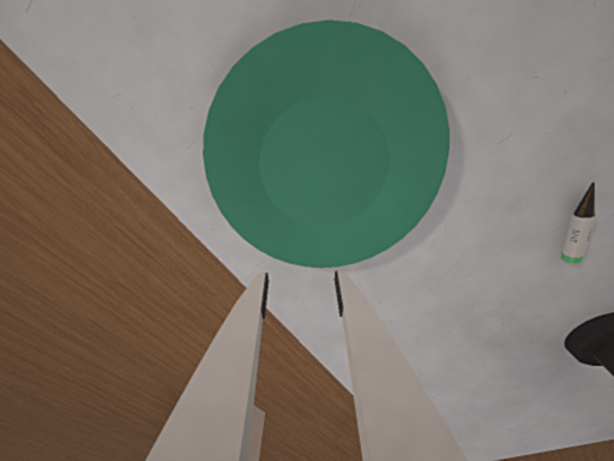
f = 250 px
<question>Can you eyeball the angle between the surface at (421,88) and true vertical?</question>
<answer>73°</answer>
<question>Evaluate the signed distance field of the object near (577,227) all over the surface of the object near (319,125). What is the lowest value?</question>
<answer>13.8 centimeters</answer>
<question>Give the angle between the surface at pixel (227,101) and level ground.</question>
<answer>17°</answer>
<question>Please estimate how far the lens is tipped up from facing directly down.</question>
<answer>31°</answer>
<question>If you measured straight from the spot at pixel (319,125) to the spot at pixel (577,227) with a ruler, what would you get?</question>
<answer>26.6 centimeters</answer>
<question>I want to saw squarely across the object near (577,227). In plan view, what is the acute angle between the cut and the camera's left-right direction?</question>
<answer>18°</answer>
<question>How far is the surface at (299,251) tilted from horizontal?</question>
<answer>17°</answer>
